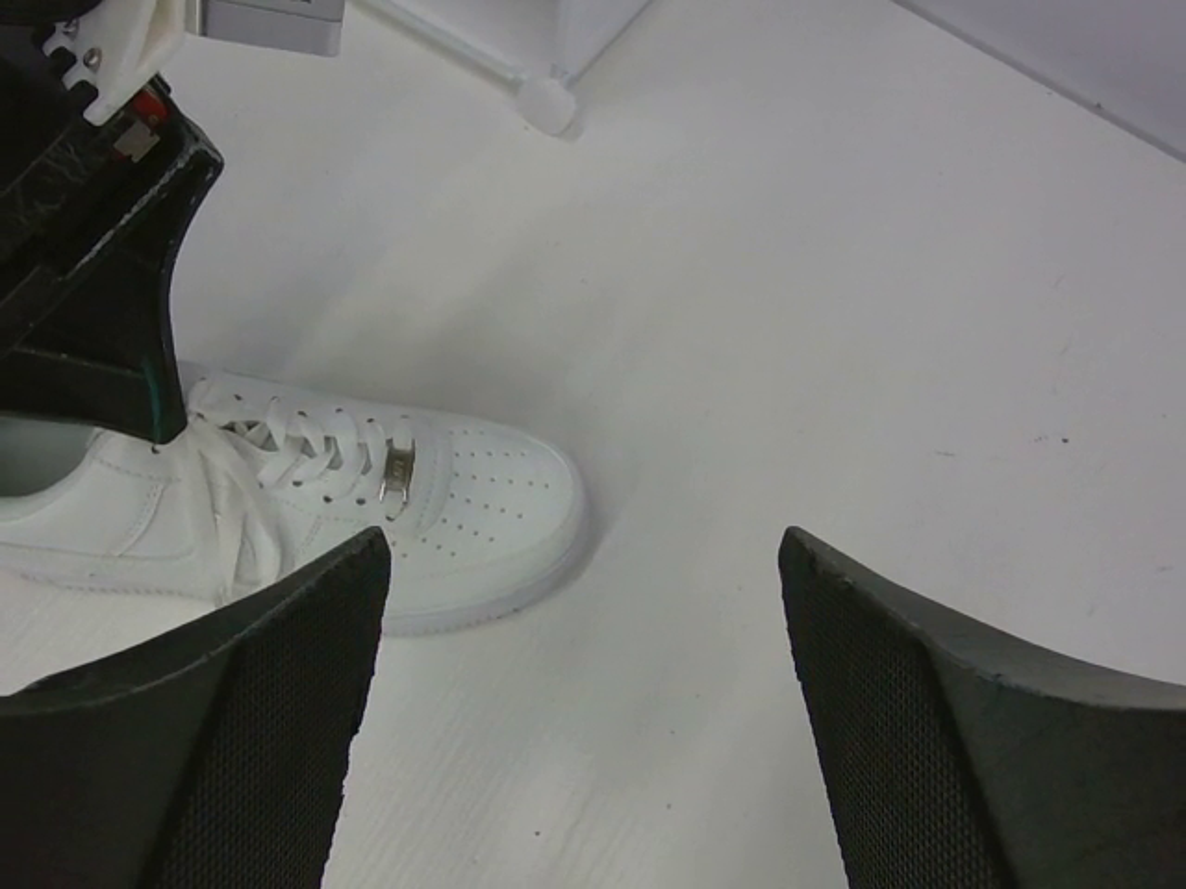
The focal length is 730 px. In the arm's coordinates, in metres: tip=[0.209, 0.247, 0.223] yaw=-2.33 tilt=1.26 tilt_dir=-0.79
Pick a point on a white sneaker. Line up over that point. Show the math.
White sneaker: pixel (278, 471)
Where the gripper would land: (537, 659)
Gap right in the picture ≈ -0.106 m
Gap up in the picture ≈ 0.062 m
Picture right, in the arm's axes = (cos(yaw), sin(yaw)) = (cos(-2.33), sin(-2.33)) = (-0.688, -0.725)
Picture up, in the arm's axes = (-sin(yaw), cos(yaw)) = (0.725, -0.688)
Move = gap right × picture right + gap up × picture up = -0.106 × (-0.688, -0.725) + 0.062 × (0.725, -0.688) = (0.118, 0.034) m
New position = tip + move = (0.209, 0.247) + (0.118, 0.034) = (0.327, 0.281) m
Distance to move = √(0.118² + 0.034²) = 0.123 m
Already lined up (within 0.02 m)? 0.123 ≥ 0.02, so no
